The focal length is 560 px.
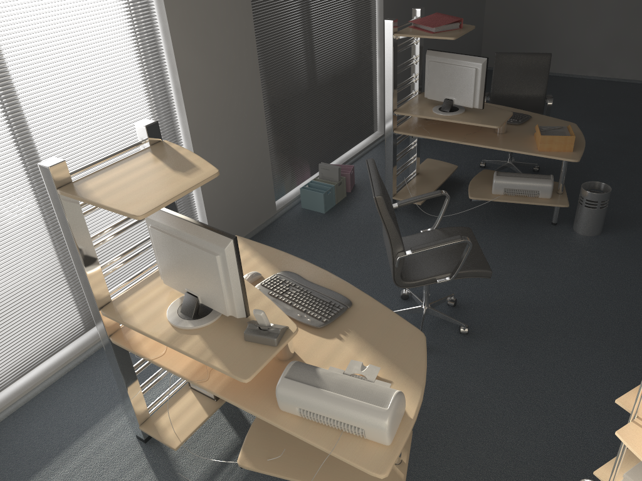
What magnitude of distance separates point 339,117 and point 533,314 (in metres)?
2.82

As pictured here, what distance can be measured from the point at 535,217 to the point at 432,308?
1.64 m

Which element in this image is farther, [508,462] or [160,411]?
[160,411]

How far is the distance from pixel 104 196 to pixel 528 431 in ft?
7.49

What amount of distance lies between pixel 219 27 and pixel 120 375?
2.39 meters

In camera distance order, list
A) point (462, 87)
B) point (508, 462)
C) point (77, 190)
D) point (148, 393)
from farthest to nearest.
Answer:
point (462, 87) > point (148, 393) > point (508, 462) > point (77, 190)

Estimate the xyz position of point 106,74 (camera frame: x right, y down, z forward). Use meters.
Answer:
(-1.24, -0.96, 3.20)

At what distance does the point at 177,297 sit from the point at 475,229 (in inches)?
109

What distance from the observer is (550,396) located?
2.97m

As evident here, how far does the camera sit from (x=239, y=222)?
4.46m

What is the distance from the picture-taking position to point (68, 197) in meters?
2.16

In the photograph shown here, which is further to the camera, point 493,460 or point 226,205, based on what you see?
point 226,205

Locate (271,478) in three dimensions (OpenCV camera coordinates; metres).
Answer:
(-0.24, 1.14, 2.66)

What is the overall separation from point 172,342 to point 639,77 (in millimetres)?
7445

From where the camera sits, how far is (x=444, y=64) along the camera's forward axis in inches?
163

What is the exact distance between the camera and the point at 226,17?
3.80 metres

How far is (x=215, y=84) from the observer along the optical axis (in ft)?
12.7

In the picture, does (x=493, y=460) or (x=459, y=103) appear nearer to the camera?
(x=493, y=460)

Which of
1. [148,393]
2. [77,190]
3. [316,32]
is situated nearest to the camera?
[77,190]

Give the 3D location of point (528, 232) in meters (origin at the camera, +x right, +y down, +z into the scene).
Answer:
(1.64, -0.07, 4.39)

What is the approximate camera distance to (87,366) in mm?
3405

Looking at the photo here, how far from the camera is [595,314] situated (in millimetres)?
3511

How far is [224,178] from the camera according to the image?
4.18 metres
